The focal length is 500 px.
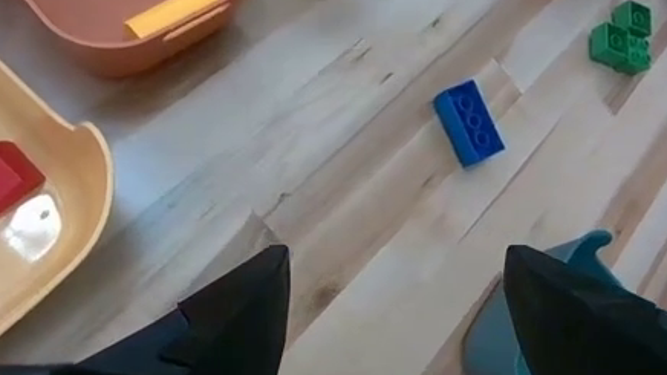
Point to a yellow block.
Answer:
[172, 9]

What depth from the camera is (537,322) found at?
0.085m

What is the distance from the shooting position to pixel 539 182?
441 mm

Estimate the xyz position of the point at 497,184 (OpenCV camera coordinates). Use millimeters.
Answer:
(142, -3, 423)

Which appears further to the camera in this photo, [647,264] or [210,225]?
[647,264]

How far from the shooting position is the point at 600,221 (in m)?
0.461

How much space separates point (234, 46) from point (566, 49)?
1.089 feet

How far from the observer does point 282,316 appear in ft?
0.324

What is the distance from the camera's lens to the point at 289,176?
356mm

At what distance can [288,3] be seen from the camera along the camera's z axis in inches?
14.99

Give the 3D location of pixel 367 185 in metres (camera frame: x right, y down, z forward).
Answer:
(0.026, -0.001, 0.378)

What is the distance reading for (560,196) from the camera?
1.469 feet

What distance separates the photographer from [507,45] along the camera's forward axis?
458mm

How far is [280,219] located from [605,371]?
290 millimetres

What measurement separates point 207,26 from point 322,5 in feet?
0.364

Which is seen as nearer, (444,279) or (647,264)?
(444,279)

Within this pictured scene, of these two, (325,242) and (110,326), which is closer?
(110,326)

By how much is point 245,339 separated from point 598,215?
18.53 inches
